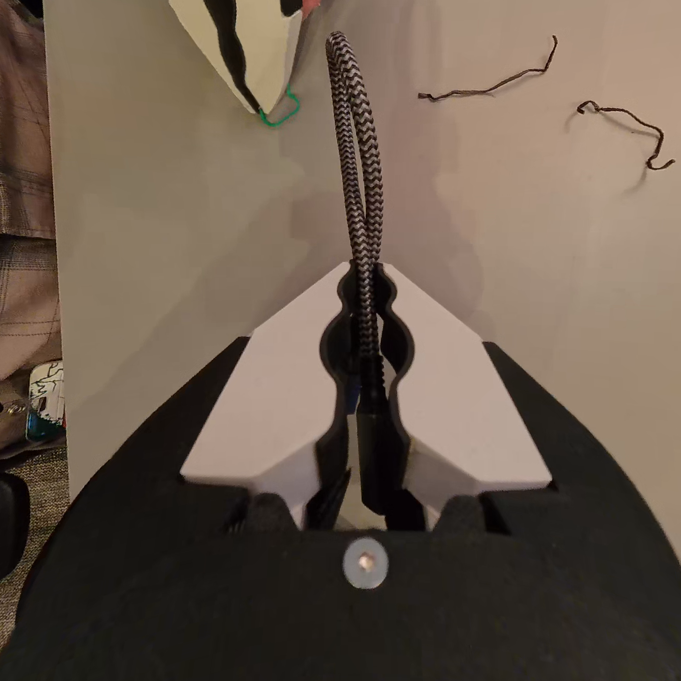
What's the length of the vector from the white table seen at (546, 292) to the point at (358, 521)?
Looks like 14.1 cm.
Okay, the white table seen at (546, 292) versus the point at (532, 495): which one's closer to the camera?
The point at (532, 495) is the nearer one.
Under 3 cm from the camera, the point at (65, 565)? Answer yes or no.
No
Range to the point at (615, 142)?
Close to 16.9 cm.
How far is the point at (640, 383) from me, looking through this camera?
It's 16.6 cm away.
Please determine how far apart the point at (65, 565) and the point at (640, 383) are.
Just about 20.7 cm.
